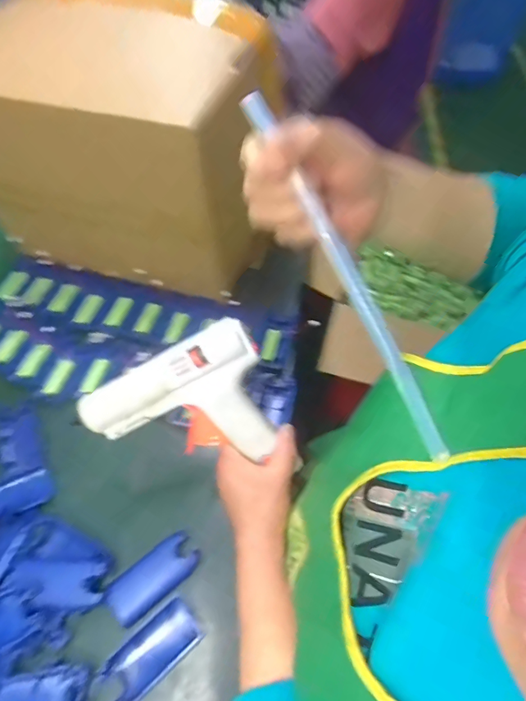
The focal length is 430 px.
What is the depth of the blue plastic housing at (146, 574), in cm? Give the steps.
Edges: (115, 618), (197, 549)
Physical span ≈ 10.8 cm
Span in the image = √((197 - 115)² + (618 - 549)²) = 107 px
Distance from the camera = focal length × physical span / span in the image = 430 × 10.8 / 107 = 43.4 cm
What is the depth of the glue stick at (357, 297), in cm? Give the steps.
Edges: (249, 94), (445, 458)
Physical span ≈ 27.0 cm
Span in the image = √((445 - 249)² + (458 - 94)²) = 413 px
Distance from the camera = focal length × physical span / span in the image = 430 × 27.0 / 413 = 28.1 cm
